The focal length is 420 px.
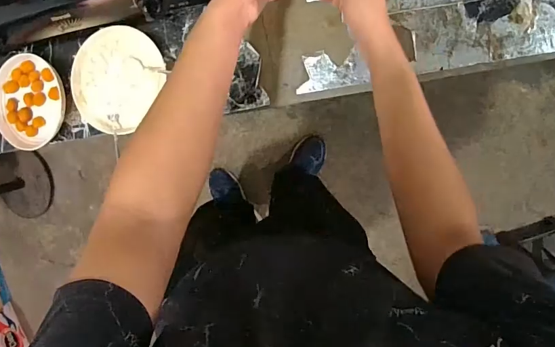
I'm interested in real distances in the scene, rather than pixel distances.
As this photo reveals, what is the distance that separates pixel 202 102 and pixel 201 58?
0.156ft

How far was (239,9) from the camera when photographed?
44.3cm

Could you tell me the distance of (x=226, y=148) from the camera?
155.1cm

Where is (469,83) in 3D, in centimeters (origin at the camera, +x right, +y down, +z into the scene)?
(74.8, -32.4, 146.3)

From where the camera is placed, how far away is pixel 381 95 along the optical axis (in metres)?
0.481

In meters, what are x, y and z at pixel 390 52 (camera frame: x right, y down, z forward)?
(0.135, -0.140, 0.465)

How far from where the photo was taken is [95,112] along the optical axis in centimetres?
71.8

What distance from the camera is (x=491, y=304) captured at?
30.6 cm

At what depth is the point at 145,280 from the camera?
1.104 feet

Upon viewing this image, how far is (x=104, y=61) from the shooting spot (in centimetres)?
69.5

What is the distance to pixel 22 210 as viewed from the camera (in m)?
1.666

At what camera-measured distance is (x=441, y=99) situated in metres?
1.471

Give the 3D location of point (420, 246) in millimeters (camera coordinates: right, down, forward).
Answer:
(166, 90, 462)

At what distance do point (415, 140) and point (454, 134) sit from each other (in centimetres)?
116.3

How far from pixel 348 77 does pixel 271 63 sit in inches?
5.31
